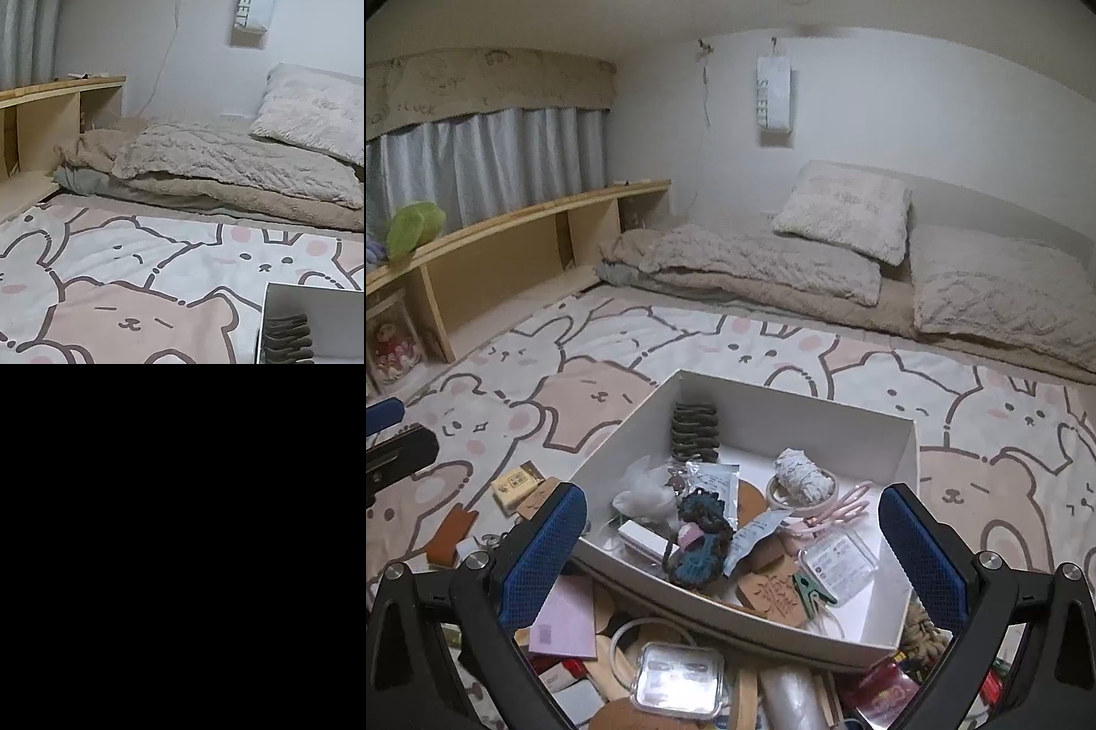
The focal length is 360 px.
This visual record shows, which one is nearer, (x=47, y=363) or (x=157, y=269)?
(x=47, y=363)

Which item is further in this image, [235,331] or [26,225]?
[26,225]

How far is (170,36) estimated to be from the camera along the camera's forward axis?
130.0 cm

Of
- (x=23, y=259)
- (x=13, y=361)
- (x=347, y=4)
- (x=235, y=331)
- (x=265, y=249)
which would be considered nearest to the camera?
(x=13, y=361)

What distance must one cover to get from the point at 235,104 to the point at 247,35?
267 millimetres

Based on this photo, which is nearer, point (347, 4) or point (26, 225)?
point (26, 225)

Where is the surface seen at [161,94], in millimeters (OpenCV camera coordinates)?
(-90, -338, 1373)

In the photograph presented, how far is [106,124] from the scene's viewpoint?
142.3 cm

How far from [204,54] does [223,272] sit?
90.6 cm

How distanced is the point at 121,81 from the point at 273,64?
0.565m

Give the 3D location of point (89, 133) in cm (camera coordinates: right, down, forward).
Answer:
(-28.7, -15.7, 108.0)

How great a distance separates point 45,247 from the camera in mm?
716

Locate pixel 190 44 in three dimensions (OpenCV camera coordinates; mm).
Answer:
(1, -517, 1294)

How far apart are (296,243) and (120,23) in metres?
1.091

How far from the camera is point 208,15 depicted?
124.7 cm

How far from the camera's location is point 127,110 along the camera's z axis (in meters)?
1.422

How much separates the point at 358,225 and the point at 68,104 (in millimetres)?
916

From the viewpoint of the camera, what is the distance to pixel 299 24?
117.4 centimetres

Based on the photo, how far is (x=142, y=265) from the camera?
0.680 meters

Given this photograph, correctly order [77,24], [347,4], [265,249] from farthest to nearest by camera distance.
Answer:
[77,24] > [347,4] > [265,249]

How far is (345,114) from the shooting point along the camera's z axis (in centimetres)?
101.4

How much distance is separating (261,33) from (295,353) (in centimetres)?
110.4

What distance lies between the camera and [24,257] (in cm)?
67.2
